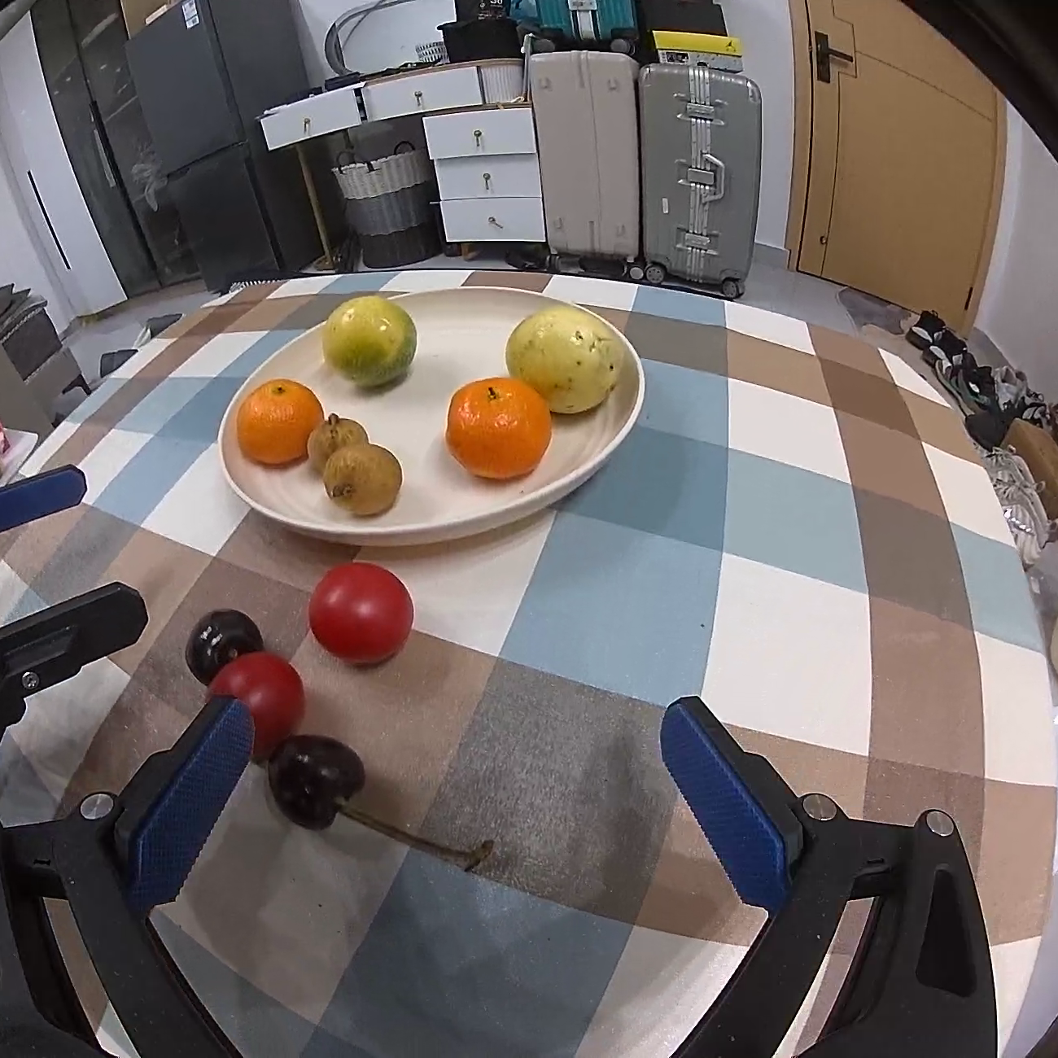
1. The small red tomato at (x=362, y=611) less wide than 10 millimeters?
no
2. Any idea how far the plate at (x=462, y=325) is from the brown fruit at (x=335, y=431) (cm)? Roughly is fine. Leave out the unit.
13
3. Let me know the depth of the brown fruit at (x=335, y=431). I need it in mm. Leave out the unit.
192
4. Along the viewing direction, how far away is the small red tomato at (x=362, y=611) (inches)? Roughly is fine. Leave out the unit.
6
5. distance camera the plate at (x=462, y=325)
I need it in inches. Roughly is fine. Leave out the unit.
11
